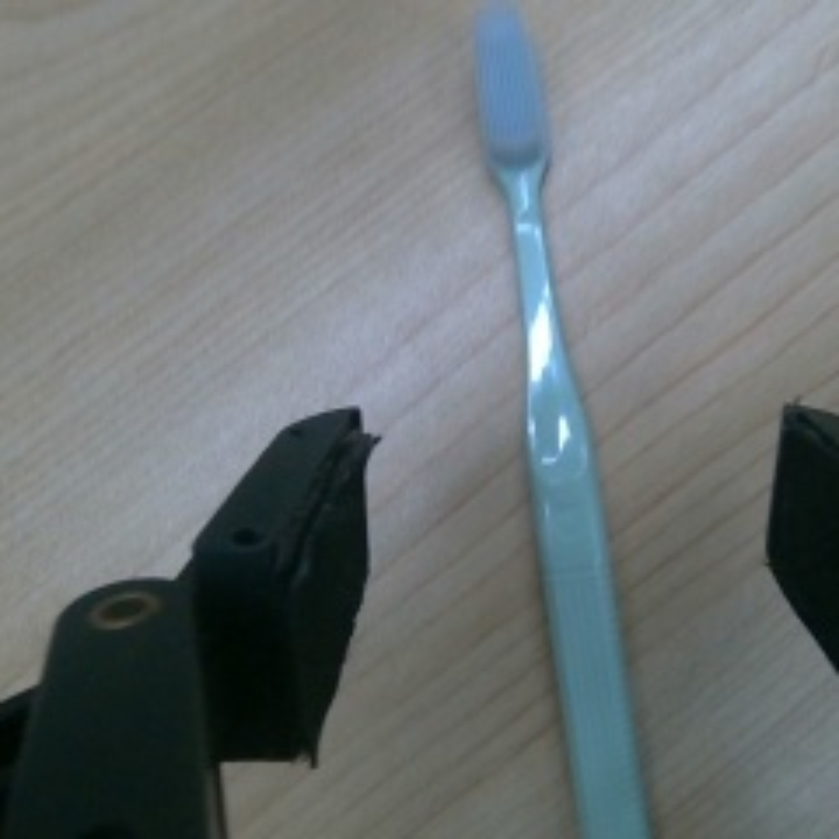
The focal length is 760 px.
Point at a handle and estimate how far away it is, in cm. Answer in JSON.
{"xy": [564, 508], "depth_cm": 14.3}
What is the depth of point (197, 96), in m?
0.151
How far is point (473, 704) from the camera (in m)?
0.148
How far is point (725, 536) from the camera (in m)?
0.144
